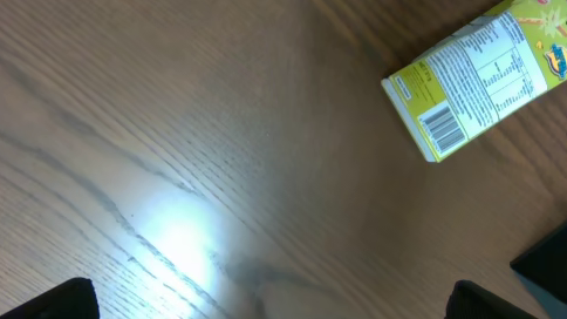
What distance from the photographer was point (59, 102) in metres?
0.314

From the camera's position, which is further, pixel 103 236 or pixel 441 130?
pixel 103 236

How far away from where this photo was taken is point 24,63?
0.309 m

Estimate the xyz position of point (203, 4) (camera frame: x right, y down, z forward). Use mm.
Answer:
(-66, -128, 312)

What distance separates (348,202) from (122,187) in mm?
198

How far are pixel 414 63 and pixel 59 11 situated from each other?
0.289 meters

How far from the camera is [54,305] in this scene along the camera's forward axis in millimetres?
76

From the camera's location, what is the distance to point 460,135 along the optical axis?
302mm

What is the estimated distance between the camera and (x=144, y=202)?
32.7 centimetres

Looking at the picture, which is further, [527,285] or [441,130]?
[527,285]

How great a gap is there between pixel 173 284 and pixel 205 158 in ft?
0.386

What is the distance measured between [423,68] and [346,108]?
6.8 cm

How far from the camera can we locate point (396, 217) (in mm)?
340

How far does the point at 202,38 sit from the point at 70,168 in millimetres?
159

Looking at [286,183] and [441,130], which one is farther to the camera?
[286,183]

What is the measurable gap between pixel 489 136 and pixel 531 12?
10.1 cm

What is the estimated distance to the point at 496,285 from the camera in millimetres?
352

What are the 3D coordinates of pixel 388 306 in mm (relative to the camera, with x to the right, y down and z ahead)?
(95, 135, 349)

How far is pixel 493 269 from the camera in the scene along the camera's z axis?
0.350 m

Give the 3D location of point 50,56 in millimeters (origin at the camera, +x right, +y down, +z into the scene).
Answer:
(-195, -86, 309)

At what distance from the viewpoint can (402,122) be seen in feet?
1.085
